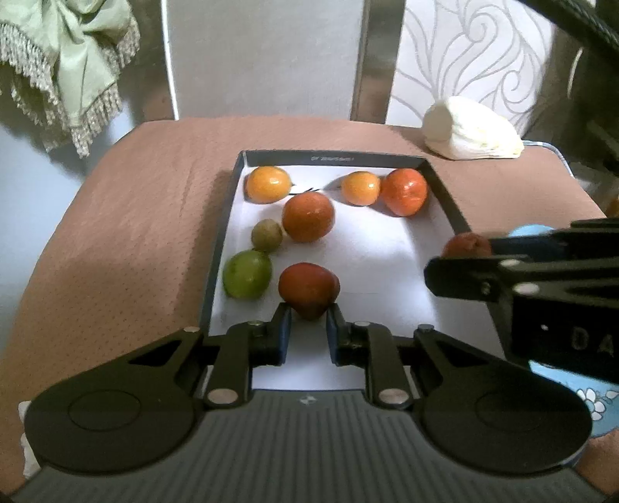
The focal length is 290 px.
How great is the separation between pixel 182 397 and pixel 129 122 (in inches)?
20.36

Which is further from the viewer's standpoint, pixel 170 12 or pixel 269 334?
pixel 170 12

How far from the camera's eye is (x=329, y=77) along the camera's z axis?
37.9cm

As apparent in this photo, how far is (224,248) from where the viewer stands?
184 mm

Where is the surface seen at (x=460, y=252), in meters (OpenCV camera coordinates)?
(0.071, 0.004, 0.123)

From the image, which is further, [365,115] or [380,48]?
[365,115]

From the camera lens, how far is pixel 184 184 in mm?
268

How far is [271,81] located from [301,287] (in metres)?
0.348

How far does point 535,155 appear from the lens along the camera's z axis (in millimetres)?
421

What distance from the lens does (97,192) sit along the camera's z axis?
0.258 metres

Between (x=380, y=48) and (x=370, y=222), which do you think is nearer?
(x=370, y=222)

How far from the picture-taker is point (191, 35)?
0.982ft

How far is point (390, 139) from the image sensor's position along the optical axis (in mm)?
361

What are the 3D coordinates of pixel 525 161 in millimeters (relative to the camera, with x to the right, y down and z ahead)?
(375, -142, 385)

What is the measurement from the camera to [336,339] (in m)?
0.102

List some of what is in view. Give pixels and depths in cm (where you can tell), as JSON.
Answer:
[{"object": "box", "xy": [444, 185]}, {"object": "red fruit", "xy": [308, 288], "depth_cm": 14.7}]

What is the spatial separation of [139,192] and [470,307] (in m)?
0.313

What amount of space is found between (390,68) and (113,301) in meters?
0.446
